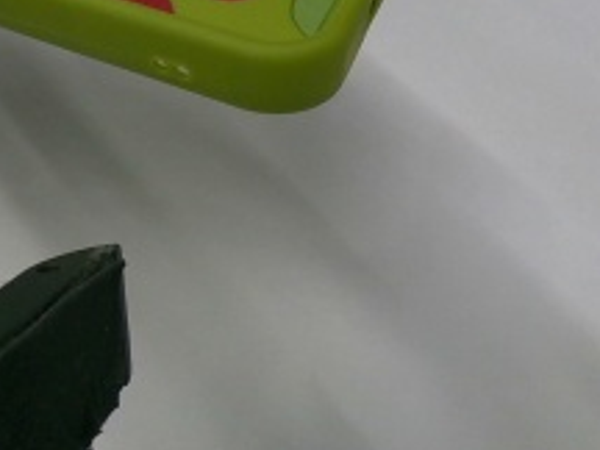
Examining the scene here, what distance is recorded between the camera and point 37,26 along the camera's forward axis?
12.1 cm

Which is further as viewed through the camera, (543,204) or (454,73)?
(454,73)

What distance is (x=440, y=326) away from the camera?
17.5cm

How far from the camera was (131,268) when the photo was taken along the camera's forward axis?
183 mm

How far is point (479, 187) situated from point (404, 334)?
0.06 m

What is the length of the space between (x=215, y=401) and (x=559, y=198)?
0.434ft

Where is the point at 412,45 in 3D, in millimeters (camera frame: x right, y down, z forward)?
(47, -75, 247)

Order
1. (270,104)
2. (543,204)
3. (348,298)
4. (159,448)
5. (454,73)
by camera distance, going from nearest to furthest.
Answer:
(270,104) < (159,448) < (348,298) < (543,204) < (454,73)

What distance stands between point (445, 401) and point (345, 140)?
0.10 m

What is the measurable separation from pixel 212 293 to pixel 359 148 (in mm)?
74

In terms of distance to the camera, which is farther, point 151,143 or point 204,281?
point 151,143

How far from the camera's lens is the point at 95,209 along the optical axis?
195mm

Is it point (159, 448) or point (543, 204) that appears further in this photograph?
point (543, 204)

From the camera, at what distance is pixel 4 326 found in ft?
0.21

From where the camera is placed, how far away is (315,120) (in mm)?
220

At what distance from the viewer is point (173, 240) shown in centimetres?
18.9

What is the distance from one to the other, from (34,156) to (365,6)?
0.430ft

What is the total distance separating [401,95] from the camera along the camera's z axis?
23.0 cm

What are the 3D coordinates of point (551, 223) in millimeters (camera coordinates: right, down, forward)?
(85, 0, 197)

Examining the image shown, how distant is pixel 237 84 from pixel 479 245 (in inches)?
4.29

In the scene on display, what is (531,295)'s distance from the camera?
0.594 ft

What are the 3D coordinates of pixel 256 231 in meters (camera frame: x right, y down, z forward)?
(-0.013, 0.002, 0.192)

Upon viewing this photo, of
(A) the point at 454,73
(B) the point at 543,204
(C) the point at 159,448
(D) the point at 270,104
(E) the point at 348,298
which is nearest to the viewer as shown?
(D) the point at 270,104
